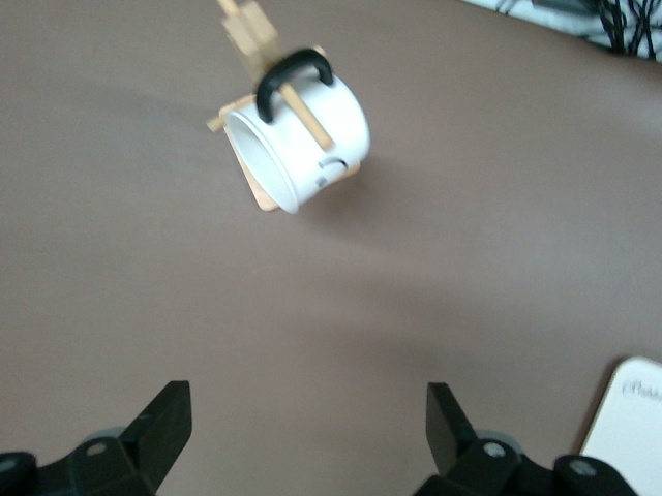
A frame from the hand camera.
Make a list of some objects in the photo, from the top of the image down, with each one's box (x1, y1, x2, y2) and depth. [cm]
wooden mug rack: [207, 0, 360, 211]; 24.9 cm
white mug: [225, 49, 370, 213]; 29.3 cm

